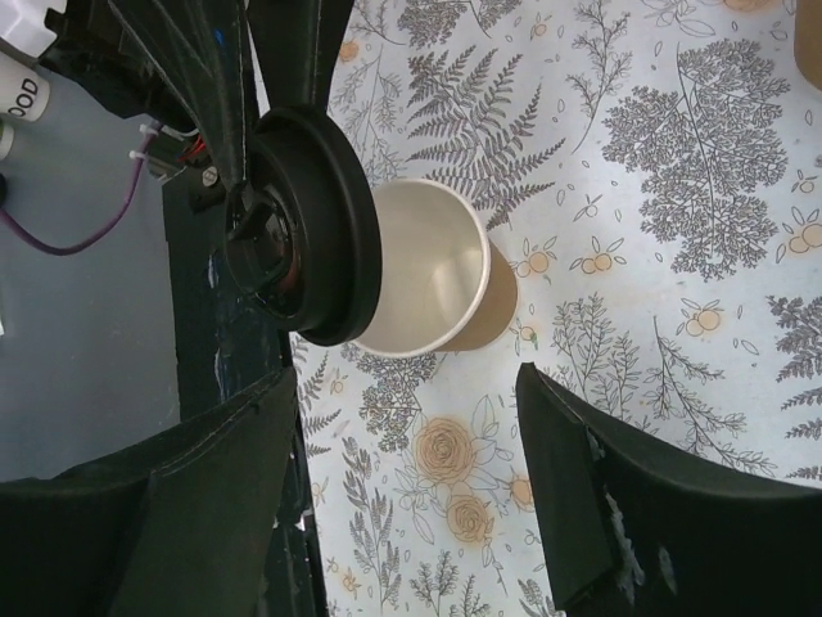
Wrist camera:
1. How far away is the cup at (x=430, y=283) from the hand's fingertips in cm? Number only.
18.5
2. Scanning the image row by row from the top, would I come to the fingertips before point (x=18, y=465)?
yes
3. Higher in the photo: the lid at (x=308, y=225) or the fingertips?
the lid at (x=308, y=225)
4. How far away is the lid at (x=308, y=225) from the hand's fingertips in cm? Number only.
5.5
